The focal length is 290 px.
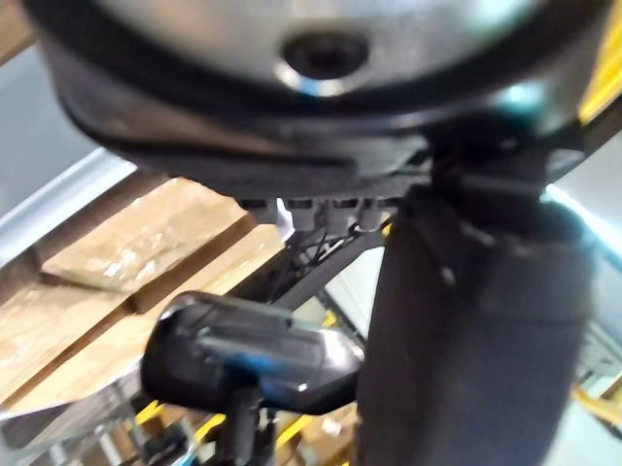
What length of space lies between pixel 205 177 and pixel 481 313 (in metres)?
0.06

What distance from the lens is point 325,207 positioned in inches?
4.26

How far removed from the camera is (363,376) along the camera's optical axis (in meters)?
0.07

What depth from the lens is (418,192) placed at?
57mm

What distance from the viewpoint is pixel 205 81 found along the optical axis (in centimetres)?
4.7

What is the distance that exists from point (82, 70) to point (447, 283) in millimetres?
68

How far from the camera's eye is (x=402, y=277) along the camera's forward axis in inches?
2.24

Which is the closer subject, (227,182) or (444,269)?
(444,269)

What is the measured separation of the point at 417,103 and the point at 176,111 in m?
0.04

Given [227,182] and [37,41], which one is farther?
[227,182]

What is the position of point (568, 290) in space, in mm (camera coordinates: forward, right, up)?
(43, 36, -6)

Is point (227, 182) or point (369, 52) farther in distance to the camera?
point (227, 182)

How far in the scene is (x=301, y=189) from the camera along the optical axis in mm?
75

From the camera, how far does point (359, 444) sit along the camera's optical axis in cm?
7.5

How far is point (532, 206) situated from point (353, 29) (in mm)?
40

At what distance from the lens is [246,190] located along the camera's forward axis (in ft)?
0.25

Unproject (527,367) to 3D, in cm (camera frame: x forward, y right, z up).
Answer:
(4.6, 3.2, -1.9)

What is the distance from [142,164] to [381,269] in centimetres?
5.7

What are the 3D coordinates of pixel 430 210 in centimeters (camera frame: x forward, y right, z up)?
(5.3, 1.9, 0.7)

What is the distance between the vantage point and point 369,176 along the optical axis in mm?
64
